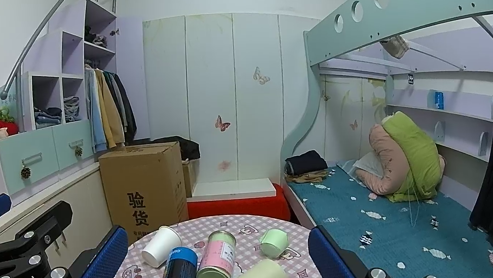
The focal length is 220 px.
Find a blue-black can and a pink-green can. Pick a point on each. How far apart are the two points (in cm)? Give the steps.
Blue-black can: pixel (180, 274), depth ≈ 36.3 cm
Pink-green can: pixel (219, 261), depth ≈ 39.2 cm
Difference in the image plane ≈ 7.3 cm
Depth difference = 39.2 - 36.3 = 2.9 cm
Total distance = √(difference in the image plane² + depth difference²) = √(7.3² + 2.9²) = 7.9 cm
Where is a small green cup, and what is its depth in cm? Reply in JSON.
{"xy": [273, 243], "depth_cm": 45.8}
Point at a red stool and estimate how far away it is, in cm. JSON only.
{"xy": [239, 203], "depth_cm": 157.6}
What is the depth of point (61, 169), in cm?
98.1
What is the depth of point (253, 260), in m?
0.476
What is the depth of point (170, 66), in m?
1.698
